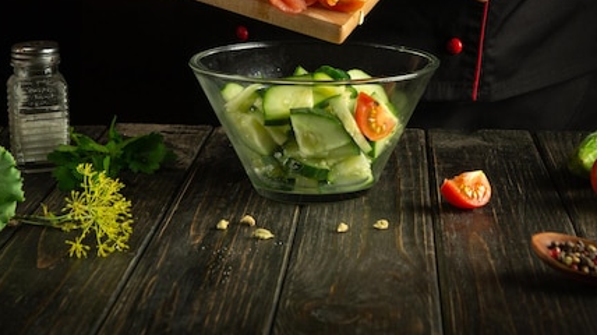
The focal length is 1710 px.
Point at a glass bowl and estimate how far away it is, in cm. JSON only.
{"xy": [314, 110], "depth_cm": 129.9}
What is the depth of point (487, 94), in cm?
168.6
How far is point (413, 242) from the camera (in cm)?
125.7
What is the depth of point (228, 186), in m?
1.381
